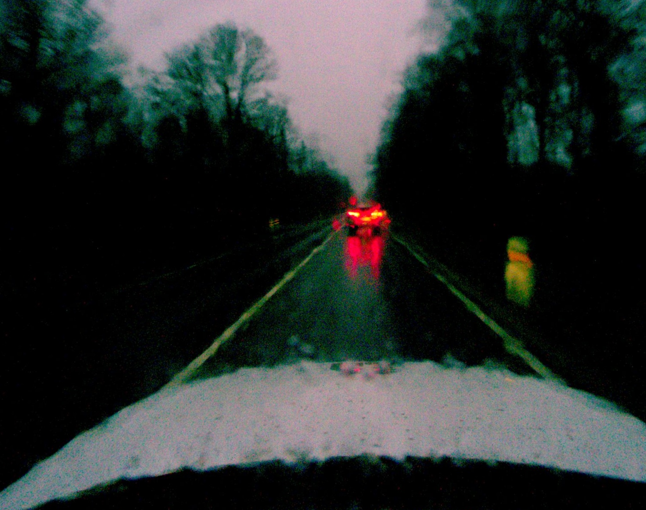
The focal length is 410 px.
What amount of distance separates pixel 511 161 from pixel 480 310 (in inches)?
868

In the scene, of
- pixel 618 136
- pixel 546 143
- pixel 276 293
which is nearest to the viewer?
pixel 276 293

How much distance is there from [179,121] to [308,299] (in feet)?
94.8

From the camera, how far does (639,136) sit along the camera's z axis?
13.4 meters

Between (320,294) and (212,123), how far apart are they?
28857 mm

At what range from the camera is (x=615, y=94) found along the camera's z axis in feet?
40.5

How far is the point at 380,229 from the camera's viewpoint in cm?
2234

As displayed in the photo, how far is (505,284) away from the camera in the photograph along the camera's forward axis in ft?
25.2

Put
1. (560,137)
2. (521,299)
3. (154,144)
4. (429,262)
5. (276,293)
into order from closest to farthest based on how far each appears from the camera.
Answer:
(521,299), (276,293), (429,262), (560,137), (154,144)

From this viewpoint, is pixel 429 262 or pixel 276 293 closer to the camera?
pixel 276 293

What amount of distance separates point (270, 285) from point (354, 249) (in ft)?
48.1

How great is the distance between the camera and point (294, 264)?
10.6 m

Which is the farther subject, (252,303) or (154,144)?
(154,144)

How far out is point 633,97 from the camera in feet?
41.2

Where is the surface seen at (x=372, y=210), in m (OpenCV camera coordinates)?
(2.75, -2.40, 22.31)

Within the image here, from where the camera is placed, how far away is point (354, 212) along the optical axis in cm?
2237

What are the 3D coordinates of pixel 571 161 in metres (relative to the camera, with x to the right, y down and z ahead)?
(10.42, -3.83, 16.22)

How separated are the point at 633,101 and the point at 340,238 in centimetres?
1443

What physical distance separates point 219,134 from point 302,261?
23674mm

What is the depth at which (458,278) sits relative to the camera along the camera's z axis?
8.64m

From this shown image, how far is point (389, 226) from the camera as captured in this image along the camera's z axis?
2231cm

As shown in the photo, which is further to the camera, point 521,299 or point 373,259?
point 373,259

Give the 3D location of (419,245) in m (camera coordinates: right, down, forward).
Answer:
(3.84, -0.37, 16.26)
